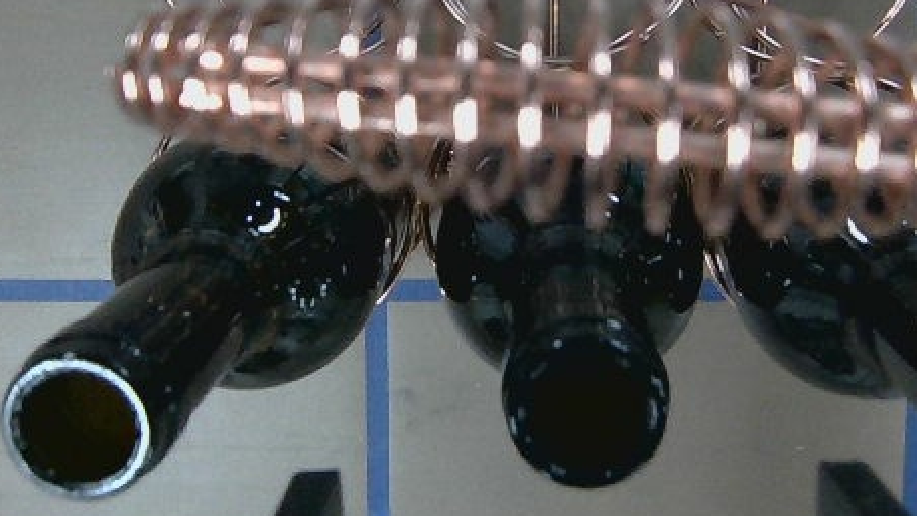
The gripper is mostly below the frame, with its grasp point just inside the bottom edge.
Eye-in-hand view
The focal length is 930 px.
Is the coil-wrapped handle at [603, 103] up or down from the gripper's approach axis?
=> up
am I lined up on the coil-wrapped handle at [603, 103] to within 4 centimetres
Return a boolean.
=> false
